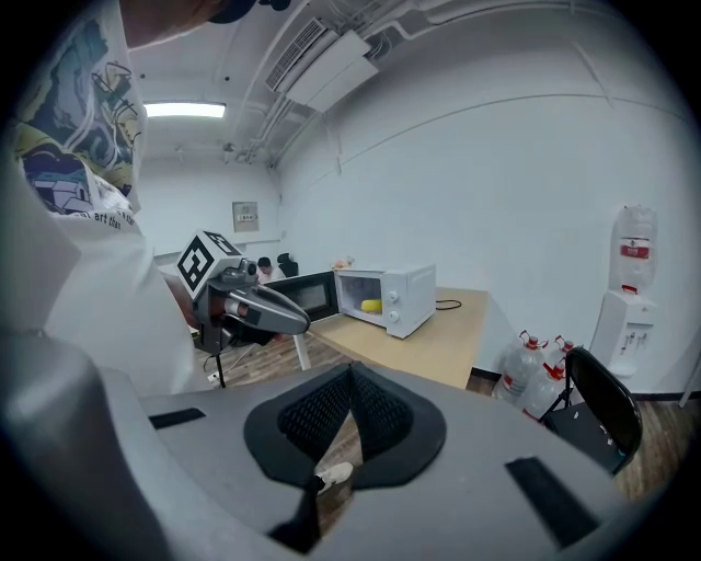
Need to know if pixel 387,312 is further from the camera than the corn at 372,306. Nope.
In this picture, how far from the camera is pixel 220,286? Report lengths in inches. 6.5
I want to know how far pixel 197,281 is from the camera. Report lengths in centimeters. 15.7
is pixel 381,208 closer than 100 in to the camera Yep.
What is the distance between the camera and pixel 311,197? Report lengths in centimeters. 214.7
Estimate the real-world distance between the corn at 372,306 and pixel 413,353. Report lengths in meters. 0.290
